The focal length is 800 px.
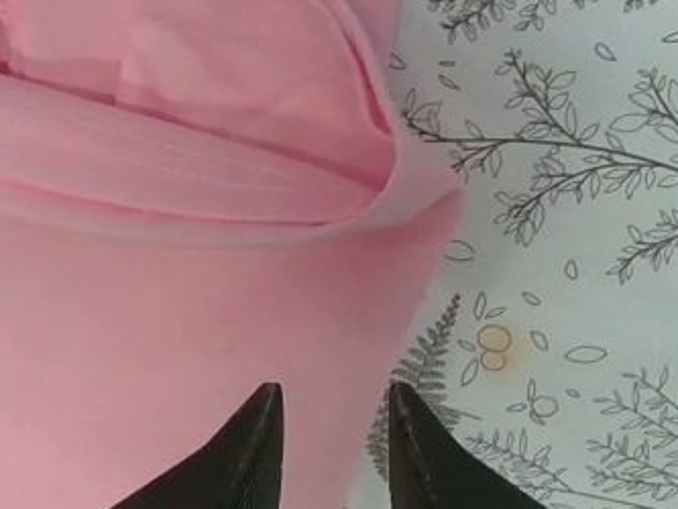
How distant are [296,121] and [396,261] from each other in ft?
0.143

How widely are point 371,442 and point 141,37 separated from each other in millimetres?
127

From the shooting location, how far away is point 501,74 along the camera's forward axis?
0.647 feet

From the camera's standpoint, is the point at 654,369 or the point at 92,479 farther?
the point at 92,479

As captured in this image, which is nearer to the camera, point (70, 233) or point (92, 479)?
point (70, 233)

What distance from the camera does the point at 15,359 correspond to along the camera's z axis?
0.758 ft

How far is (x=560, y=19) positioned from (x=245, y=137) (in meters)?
0.081

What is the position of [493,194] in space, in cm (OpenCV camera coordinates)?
(4.0, -1.5, 20.6)

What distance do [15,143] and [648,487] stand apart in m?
0.190

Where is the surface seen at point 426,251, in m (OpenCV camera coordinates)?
(0.022, -0.001, 0.205)

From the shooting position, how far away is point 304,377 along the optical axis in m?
0.222

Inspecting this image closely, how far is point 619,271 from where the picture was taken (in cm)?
20.6

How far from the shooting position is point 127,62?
20.7 cm

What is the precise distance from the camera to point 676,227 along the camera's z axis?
20.0 centimetres

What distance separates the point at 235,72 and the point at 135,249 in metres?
0.056

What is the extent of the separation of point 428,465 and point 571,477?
140 mm

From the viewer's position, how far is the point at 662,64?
19.1 cm

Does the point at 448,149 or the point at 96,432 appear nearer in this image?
the point at 448,149

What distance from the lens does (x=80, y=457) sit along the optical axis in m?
0.237

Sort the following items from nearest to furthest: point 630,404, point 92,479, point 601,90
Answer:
point 601,90 < point 630,404 < point 92,479

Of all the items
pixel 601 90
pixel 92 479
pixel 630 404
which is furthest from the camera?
pixel 92 479

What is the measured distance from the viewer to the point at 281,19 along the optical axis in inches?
7.61

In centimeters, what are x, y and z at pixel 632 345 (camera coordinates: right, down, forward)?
(7.8, 2.4, 21.0)
